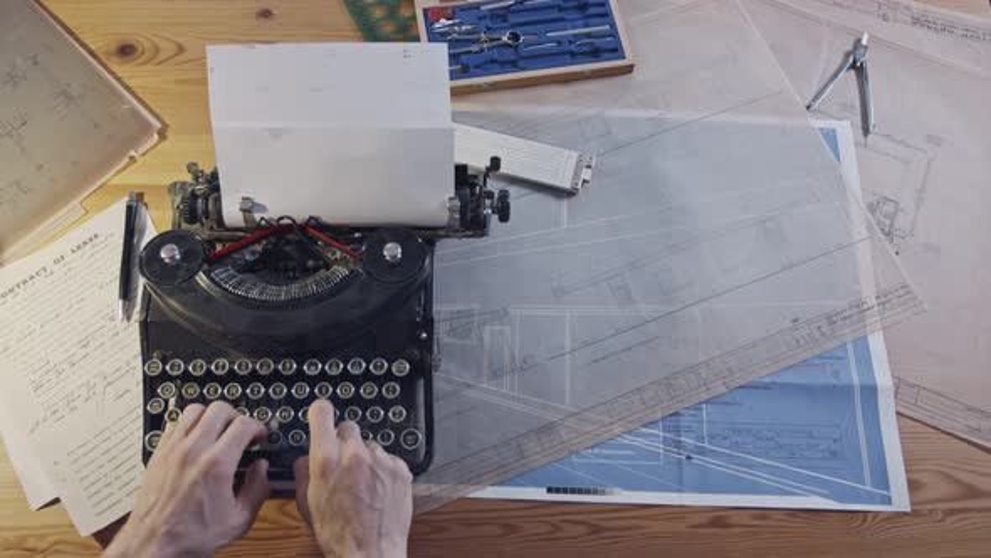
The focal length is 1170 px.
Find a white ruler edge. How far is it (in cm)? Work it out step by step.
Position in the image: (523, 158)
Edges: (454, 140), (590, 177)
Size in pixels = sqrt((590 - 454)**2 + (177 - 140)**2) = 141 px
Real size ~ 14.3 cm
Depth = focal length * real size / size in pixels = 1170 * 14.3 / 141 = 118.7 cm
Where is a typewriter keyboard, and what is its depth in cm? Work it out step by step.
Position in the image: (293, 397)
Edges: (145, 390), (424, 410)
Size in pixels = sqrt((424 - 145)**2 + (410 - 390)**2) = 280 px
Real size ~ 23.9 cm
Depth = focal length * real size / size in pixels = 1170 * 23.9 / 280 = 99.9 cm
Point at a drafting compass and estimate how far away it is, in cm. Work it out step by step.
Position in the image: (862, 83)
Edges: (857, 39), (864, 136)
Size in pixels = sqrt((864 - 857)**2 + (136 - 39)**2) = 97 px
Real size ~ 10.4 cm
Depth = focal length * real size / size in pixels = 1170 * 10.4 / 97 = 125.4 cm
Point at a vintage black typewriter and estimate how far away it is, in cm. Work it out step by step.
Position in the image: (298, 320)
Edges: (143, 330), (429, 310)
Size in pixels = sqrt((429 - 143)**2 + (330 - 310)**2) = 287 px
Real size ~ 24.4 cm
Depth = focal length * real size / size in pixels = 1170 * 24.4 / 287 = 99.5 cm
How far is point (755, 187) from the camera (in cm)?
120.4
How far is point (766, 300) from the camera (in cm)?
115.4
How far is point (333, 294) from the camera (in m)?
0.990
